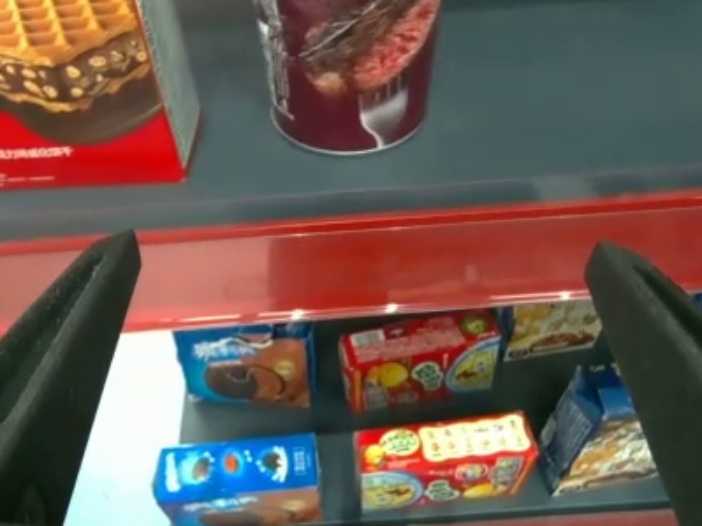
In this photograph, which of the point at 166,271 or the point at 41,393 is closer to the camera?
the point at 41,393

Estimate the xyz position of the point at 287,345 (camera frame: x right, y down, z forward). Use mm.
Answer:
(-57, 75, 516)

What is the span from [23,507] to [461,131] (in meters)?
0.193

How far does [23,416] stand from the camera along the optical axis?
0.251 ft

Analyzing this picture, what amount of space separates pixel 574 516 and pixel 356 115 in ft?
1.450

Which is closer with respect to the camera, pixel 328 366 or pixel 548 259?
pixel 548 259

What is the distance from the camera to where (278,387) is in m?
0.544

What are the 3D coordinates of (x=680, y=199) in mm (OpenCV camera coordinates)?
(114, -22, 208)

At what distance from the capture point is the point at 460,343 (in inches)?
20.52

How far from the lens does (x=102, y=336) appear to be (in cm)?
10.4

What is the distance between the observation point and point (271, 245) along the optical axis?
0.200 m

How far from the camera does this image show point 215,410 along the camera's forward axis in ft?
1.815

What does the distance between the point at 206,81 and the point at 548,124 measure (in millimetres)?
142

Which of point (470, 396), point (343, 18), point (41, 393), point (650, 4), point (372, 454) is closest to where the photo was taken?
point (41, 393)

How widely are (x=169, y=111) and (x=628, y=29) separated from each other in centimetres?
21.7

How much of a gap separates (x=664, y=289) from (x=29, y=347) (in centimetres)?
11.1

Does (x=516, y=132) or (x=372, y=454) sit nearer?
(x=516, y=132)

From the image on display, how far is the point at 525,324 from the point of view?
55.7cm

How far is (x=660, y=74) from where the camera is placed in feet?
0.828

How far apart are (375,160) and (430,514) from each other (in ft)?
1.276

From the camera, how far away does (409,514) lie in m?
0.500

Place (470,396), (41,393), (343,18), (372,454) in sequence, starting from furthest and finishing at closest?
1. (470,396)
2. (372,454)
3. (343,18)
4. (41,393)

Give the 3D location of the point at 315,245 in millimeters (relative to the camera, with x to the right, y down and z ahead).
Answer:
(-12, -6, 201)
